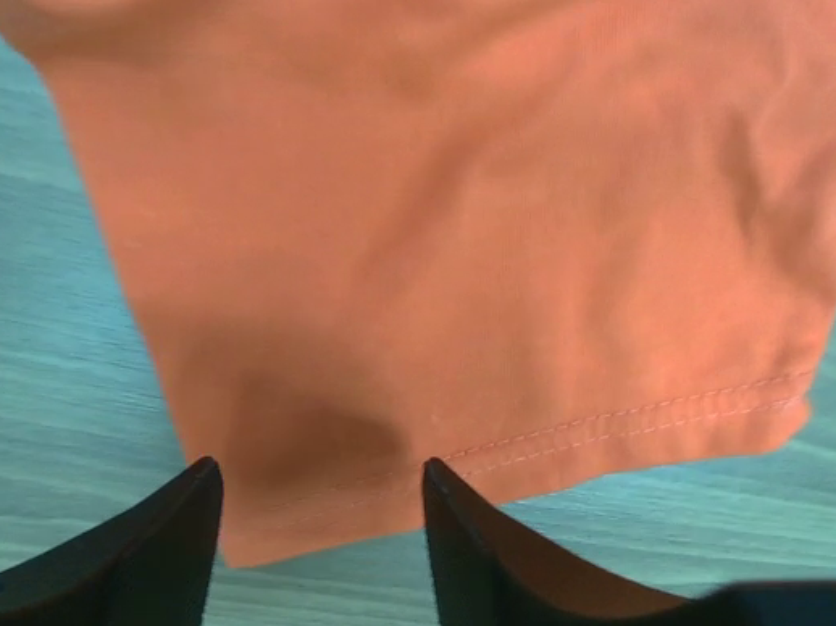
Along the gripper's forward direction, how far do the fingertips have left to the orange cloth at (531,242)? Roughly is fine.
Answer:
4 cm
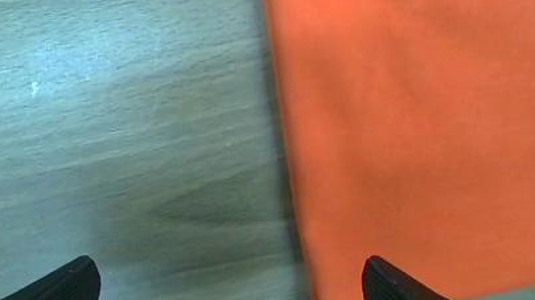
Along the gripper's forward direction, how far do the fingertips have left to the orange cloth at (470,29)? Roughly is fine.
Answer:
8 cm
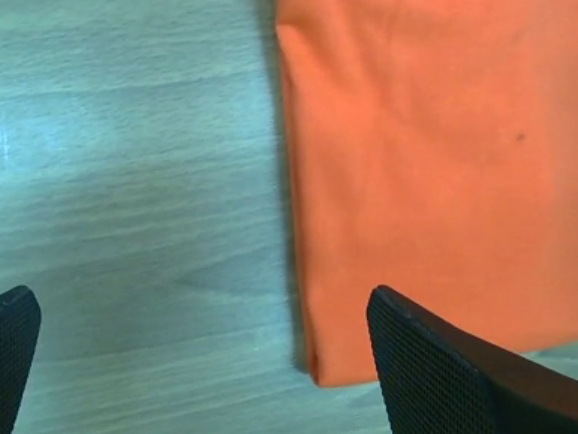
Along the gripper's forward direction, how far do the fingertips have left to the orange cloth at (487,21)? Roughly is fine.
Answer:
15 cm
